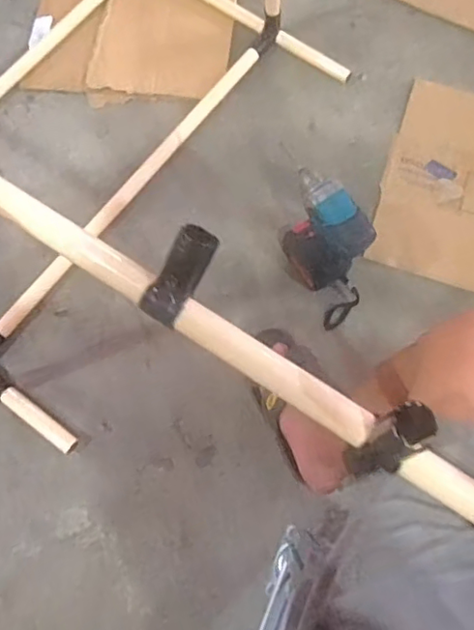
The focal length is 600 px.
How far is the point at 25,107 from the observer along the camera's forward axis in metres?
1.138

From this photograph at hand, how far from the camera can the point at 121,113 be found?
1.119 metres

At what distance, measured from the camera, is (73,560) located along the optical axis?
0.925 metres

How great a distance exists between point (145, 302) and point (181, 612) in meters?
0.614

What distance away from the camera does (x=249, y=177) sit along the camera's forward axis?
1075mm

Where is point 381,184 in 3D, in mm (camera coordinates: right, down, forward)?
(271, -250, 1082)

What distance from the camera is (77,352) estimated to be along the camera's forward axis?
101.6 centimetres

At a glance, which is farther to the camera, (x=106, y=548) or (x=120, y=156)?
(x=120, y=156)

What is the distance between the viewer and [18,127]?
3.693 feet

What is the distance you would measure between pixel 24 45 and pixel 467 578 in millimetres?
1210

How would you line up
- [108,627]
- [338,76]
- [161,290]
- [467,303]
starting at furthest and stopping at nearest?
1. [338,76]
2. [467,303]
3. [108,627]
4. [161,290]

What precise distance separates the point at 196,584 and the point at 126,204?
24.47 inches

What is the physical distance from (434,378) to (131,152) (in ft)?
2.583

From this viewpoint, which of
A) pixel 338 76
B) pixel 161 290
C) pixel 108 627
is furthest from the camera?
pixel 338 76

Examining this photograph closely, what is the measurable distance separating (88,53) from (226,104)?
303 millimetres

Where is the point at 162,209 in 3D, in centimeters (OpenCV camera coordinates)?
(-12.9, -19.4, 105.2)

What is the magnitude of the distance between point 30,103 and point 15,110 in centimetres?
3.0

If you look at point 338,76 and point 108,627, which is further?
point 338,76

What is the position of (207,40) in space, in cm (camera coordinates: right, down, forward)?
(-5.8, -55.5, 115.0)

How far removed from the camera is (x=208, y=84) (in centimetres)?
111.8

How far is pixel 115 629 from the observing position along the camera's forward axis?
90.2 centimetres

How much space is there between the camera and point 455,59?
3.694ft

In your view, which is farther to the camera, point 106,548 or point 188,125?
point 188,125
